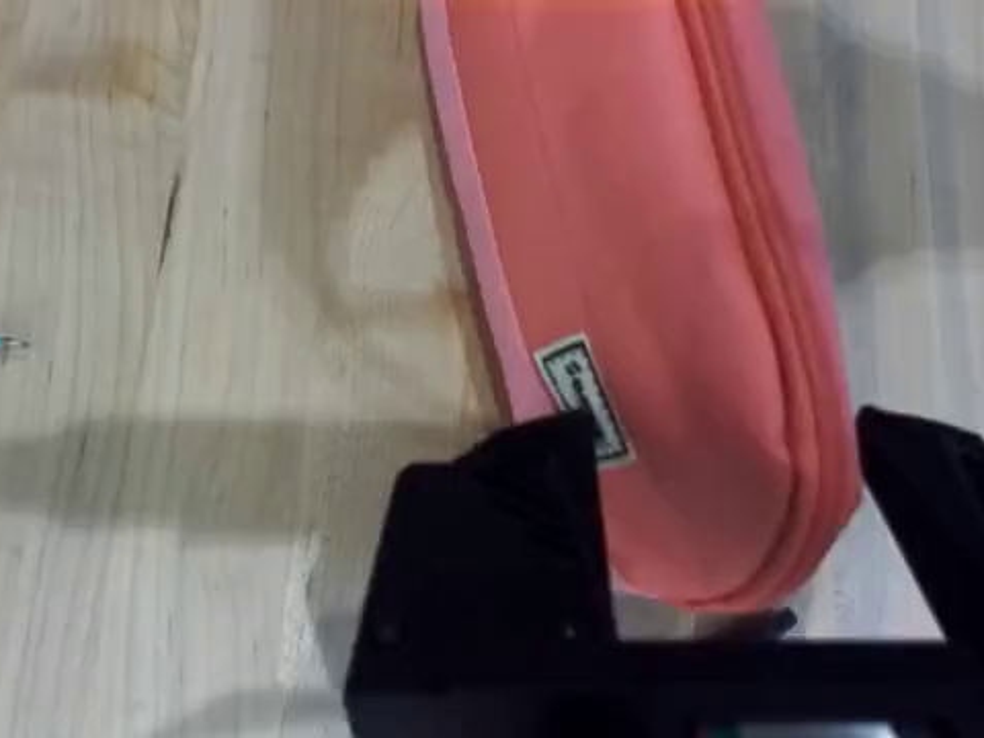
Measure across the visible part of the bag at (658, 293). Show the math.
Physical span ≈ 9.7 cm
Edge pixels: (490, 331), (827, 256)
Span in pixels = sqrt((827 - 490)^2 + (331 - 256)^2) = 345 px
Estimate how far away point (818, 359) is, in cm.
16.3
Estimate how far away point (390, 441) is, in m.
0.227
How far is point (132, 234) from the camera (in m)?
0.216
